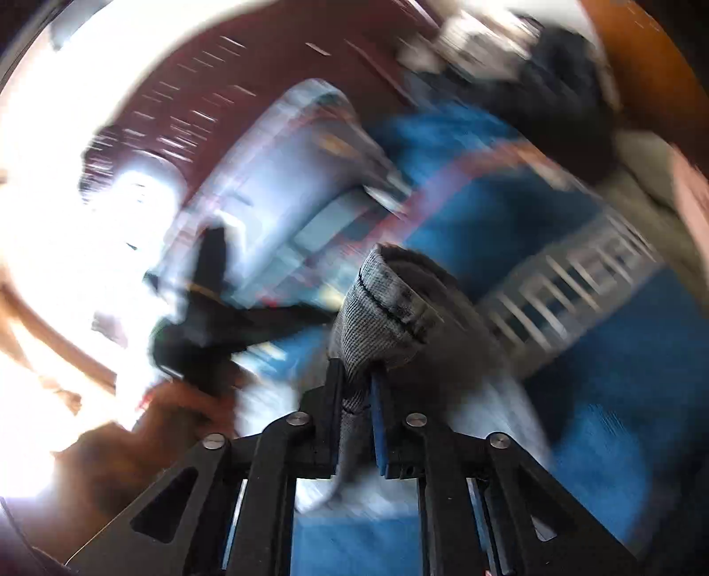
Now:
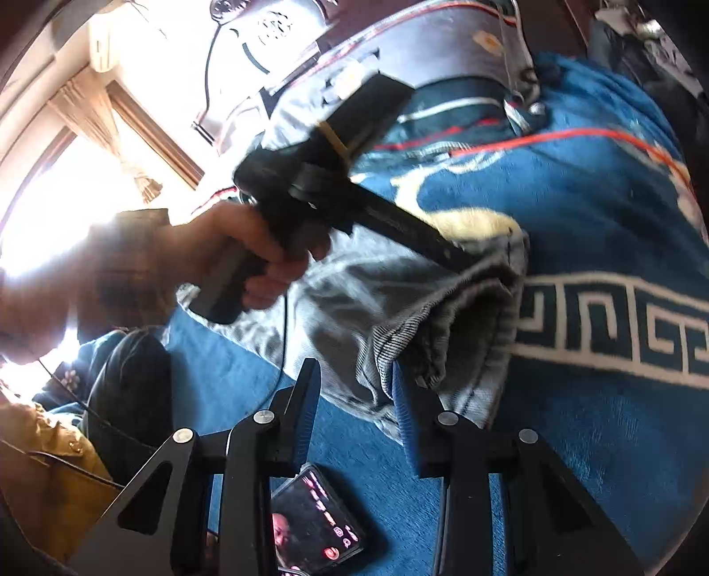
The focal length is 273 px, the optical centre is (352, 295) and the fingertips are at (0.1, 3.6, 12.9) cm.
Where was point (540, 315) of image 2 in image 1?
[508, 330]
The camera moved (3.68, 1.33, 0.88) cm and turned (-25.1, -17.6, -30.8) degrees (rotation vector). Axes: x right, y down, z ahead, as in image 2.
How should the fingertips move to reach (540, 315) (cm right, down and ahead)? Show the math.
In image 1: (508, 330)
Lens distortion: too large to triangulate
Depth ≈ 13.5 cm
Right of the camera ≈ 11.3 cm
Down from the camera ≈ 1.2 cm
From the fingertips = (right, down, depth) - fingertips = (11.3, 1.2, 13.5) - (0.1, 3.6, 12.9) = (11.2, -2.4, 0.6) cm
Between the fingers? no
